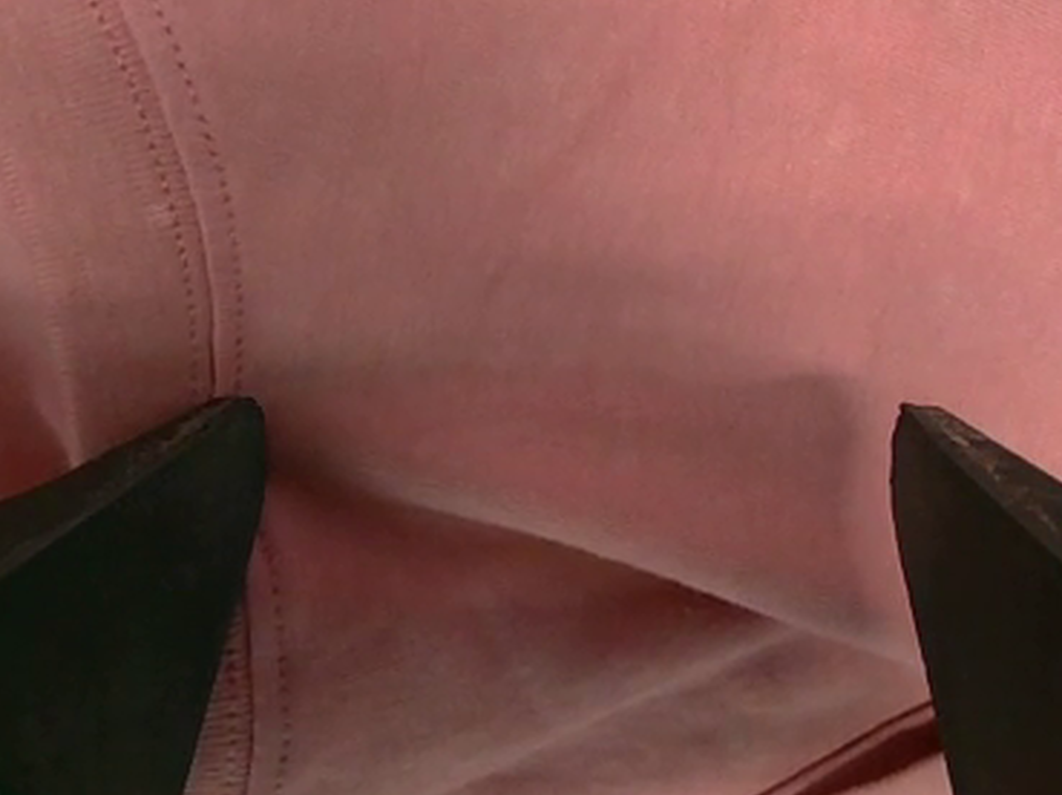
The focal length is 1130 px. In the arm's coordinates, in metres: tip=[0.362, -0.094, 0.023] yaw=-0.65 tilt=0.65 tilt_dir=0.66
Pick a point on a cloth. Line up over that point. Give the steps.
Cloth: at (591, 53)
Spot straight below the gripper: (558, 397)
Offset right in the image ≈ 0.005 m
Offset up in the image ≈ 0.048 m
Image right, in the arm's axes = (cos(yaw), sin(yaw)) = (cos(-0.65), sin(-0.65)) = (0.796, -0.605)
Image up, in the arm's axes = (-sin(yaw), cos(yaw)) = (0.605, 0.796)
Move = offset right × image right + offset up × image up = 0.005 × (0.796, -0.605) + 0.048 × (0.605, 0.796) = (0.033, 0.035) m
New position = tip + move = (0.362, -0.094) + (0.033, 0.035) = (0.395, -0.059) m
Length of the move = √(0.033² + 0.035²) = 0.048 m
Lined up before moving (within 0.02 m)? 0.048 ≥ 0.02, so no
